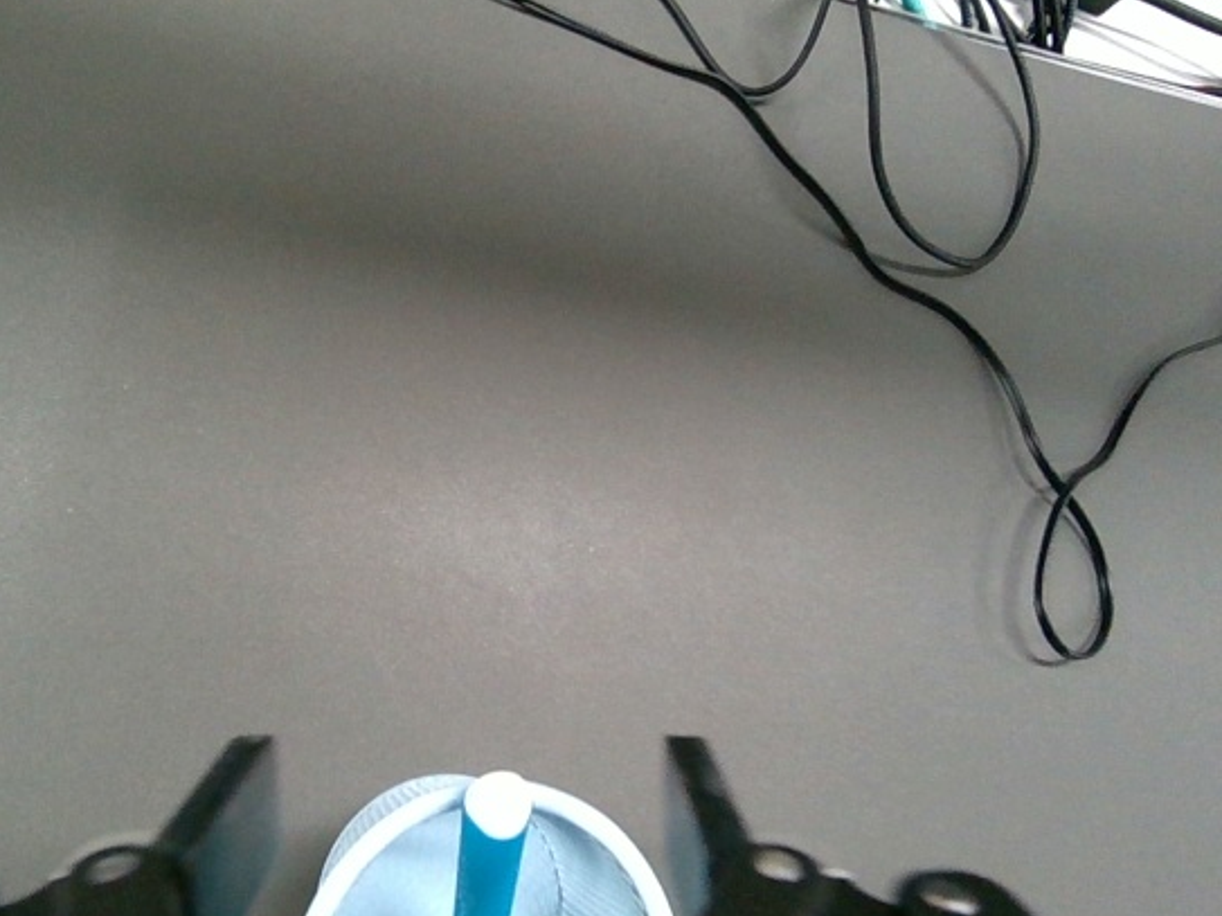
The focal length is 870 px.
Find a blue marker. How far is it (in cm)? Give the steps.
Pixel: (498, 797)
Endpoints: (458, 884), (513, 891)
Apparent size = √((513 − 458)² + (891 − 884)²) = 55 px
True size ≈ 1.3 cm
Depth = focal length × true size / apparent size = 870 × 1.3 / 55 = 20.6 cm
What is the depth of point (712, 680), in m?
0.322
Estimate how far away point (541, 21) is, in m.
0.389
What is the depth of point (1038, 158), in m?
0.428
